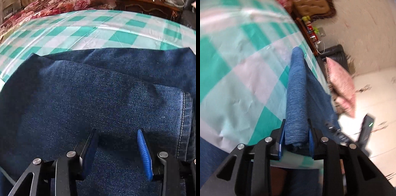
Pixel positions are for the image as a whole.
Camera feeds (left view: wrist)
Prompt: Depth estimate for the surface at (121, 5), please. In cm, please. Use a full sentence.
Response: In this image, the depth of the surface at (121, 5) is roughly 75.2 cm.

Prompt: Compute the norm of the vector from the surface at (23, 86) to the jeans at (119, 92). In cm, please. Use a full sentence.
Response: A string stretched from the surface at (23, 86) to the jeans at (119, 92) would measure 16.3 cm.

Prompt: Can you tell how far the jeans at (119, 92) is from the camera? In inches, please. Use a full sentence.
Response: The distance from the camera to the jeans at (119, 92) is 5.6 in.

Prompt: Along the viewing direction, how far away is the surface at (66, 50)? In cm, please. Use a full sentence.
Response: The z-distance from the camera to the surface at (66, 50) is 24.0 cm.

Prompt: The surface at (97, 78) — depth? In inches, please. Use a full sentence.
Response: The surface at (97, 78) has a depth from the camera of 6.1 in.

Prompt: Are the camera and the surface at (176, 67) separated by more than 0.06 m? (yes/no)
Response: Yes.

